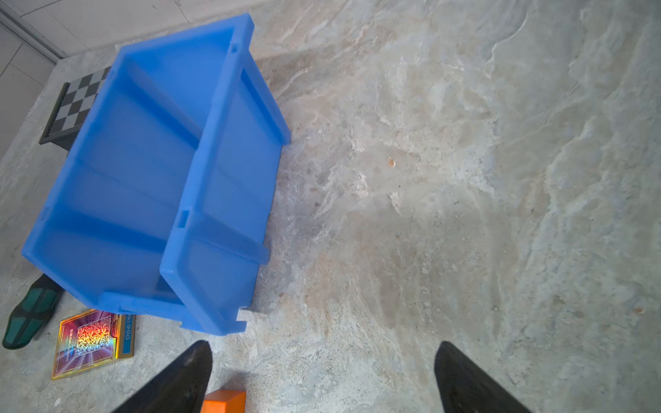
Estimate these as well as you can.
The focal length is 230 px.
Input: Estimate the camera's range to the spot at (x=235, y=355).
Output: Maybe 0.224 metres.
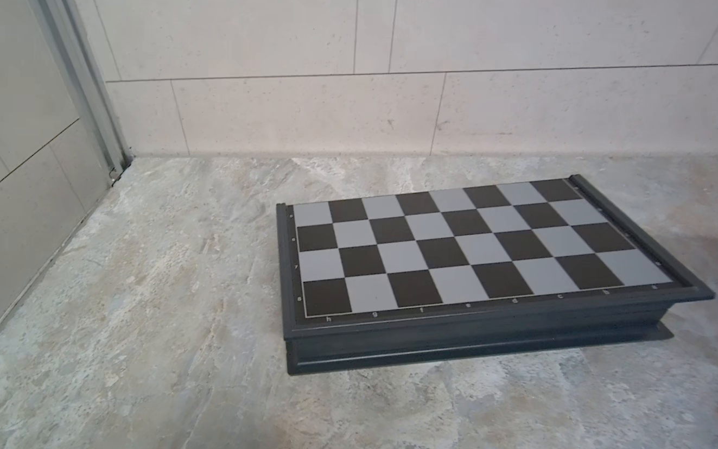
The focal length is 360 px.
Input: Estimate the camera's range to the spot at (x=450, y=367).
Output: Maybe 0.233 metres.
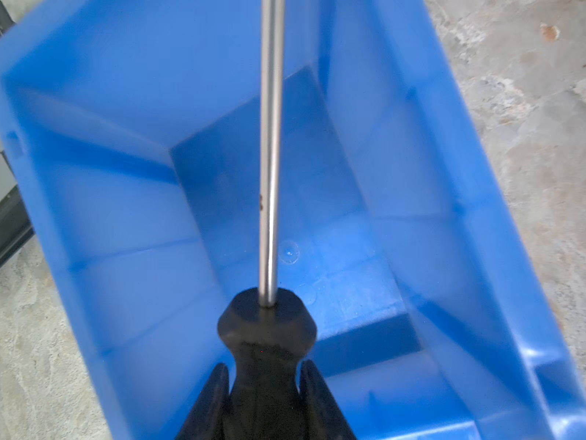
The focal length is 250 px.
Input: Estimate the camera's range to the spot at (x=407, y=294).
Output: Maybe 0.163 metres.
